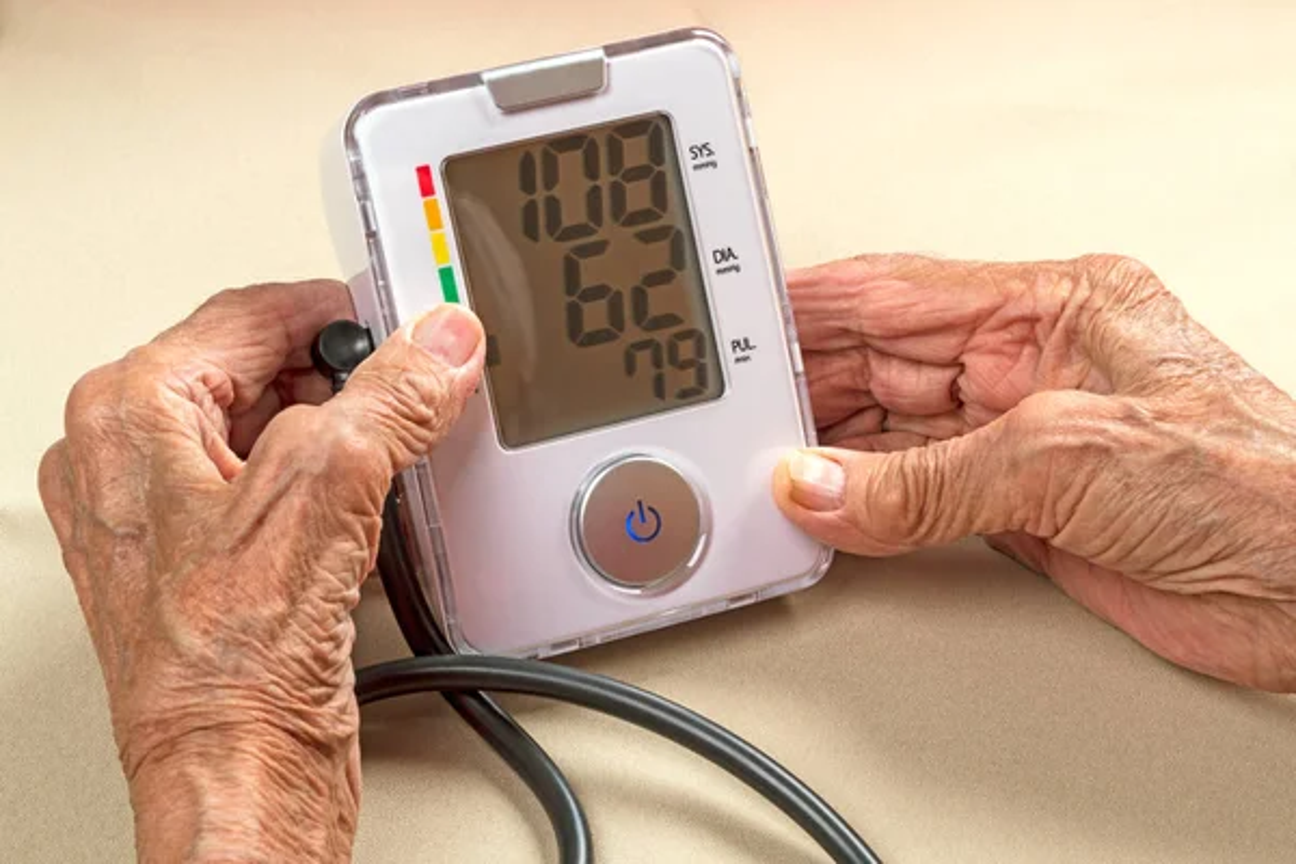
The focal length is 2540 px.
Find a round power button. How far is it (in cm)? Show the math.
Pixel: (638, 521)
Opposite edges: (595, 474), (683, 571)
Size in pixels = √((683 - 595)² + (571 - 474)²) = 131 px
Real size ≈ 3.0 cm
Distance = focal length · real size / size in pixels = 2540 · 3.0 / 131 = 58.2 cm
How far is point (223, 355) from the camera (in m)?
0.582
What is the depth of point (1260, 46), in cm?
77.2
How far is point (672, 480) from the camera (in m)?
0.585
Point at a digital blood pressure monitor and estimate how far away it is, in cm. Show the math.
Pixel: (586, 338)
Opposite edges: (538, 61), (638, 631)
Size in pixels = √((638 - 538)² + (631 - 61)²) = 579 px
Real size ≈ 13.2 cm
Distance = focal length · real size / size in pixels = 2540 · 13.2 / 579 = 57.9 cm
